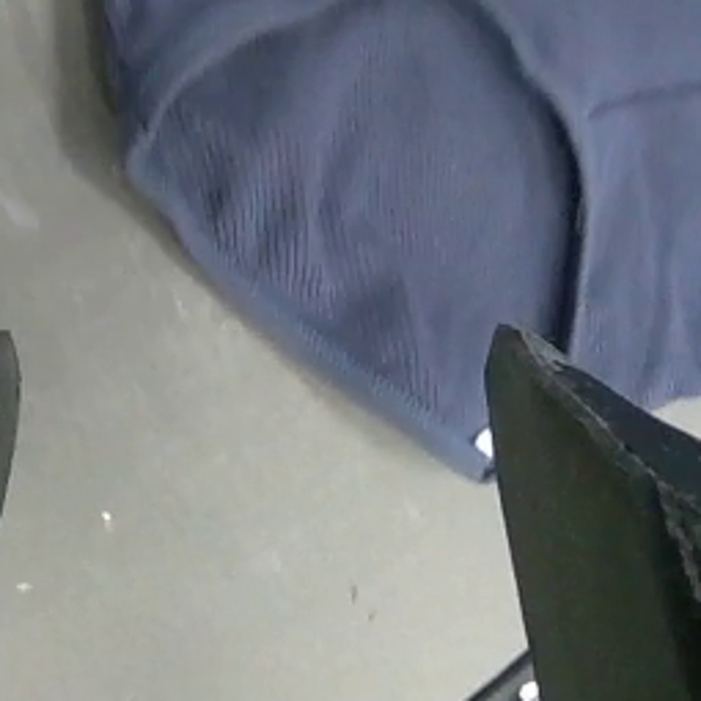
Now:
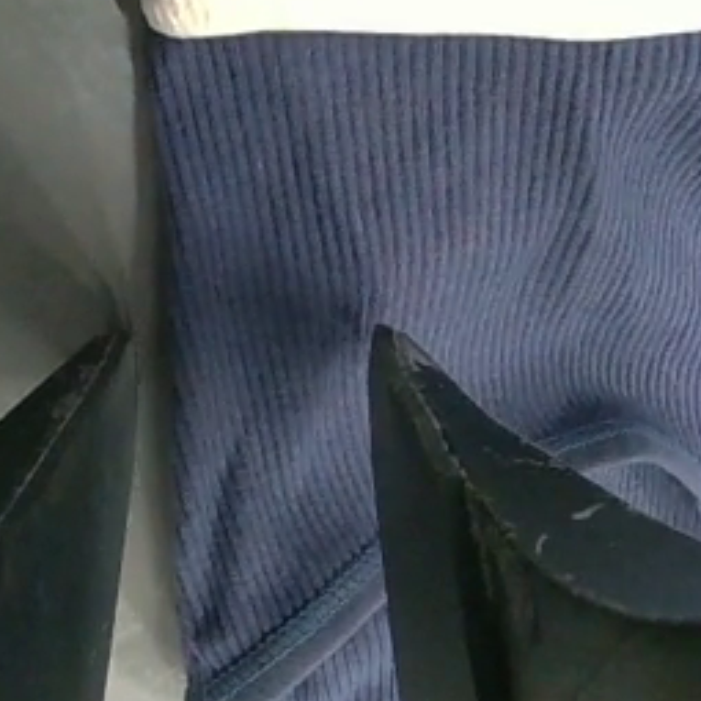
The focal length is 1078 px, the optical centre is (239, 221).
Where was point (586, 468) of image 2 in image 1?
out of view
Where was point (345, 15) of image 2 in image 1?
out of view
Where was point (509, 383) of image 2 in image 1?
out of view
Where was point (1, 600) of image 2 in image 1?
on the gripper
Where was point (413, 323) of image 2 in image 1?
out of view
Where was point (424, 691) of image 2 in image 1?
on the gripper
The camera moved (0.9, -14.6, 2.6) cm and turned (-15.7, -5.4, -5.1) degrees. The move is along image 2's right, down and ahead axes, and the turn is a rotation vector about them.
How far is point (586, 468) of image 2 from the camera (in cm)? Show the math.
Same point in image 1: out of view, so can't triangulate
Depth ≈ 18.0 cm
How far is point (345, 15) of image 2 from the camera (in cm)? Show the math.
Same point in image 1: out of view, so can't triangulate
Depth ≈ 12.9 cm
